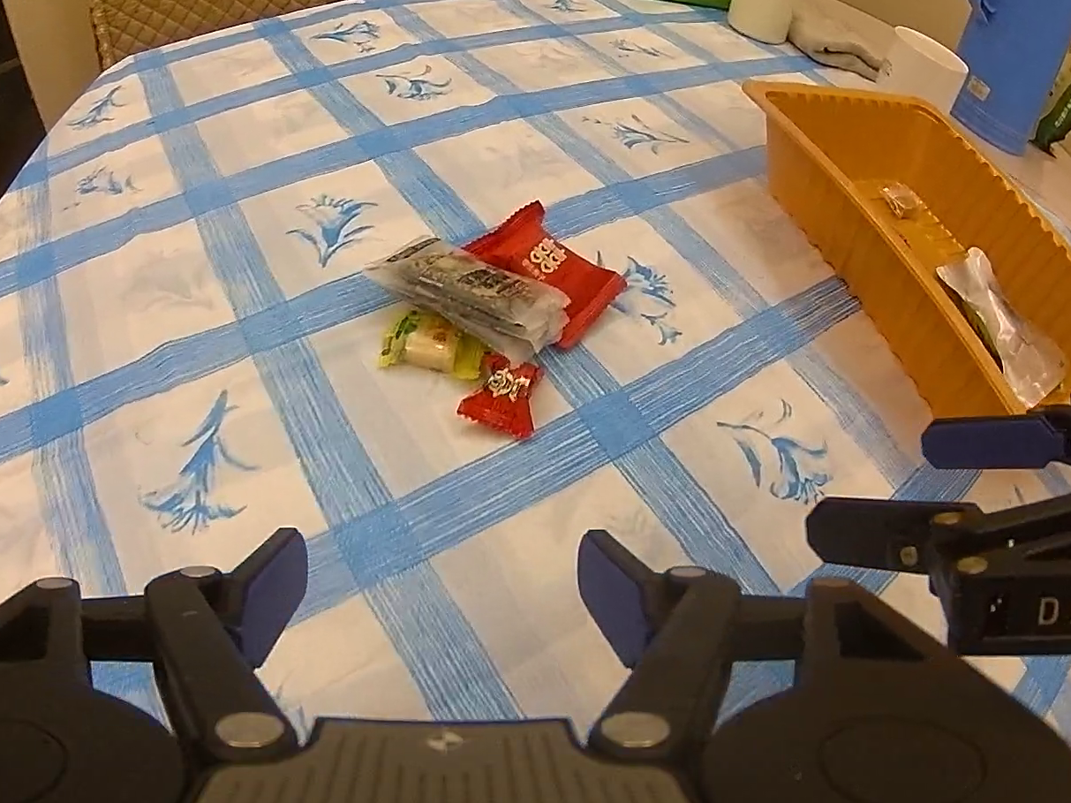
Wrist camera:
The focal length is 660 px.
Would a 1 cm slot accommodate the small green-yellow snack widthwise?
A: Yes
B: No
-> B: No
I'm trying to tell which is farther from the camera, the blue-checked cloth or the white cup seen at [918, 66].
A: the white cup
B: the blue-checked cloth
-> A: the white cup
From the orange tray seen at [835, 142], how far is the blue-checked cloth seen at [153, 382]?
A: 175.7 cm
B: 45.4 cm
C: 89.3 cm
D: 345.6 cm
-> B: 45.4 cm
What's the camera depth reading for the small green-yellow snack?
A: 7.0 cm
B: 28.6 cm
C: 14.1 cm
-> B: 28.6 cm
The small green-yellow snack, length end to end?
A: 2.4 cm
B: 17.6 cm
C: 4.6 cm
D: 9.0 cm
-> C: 4.6 cm
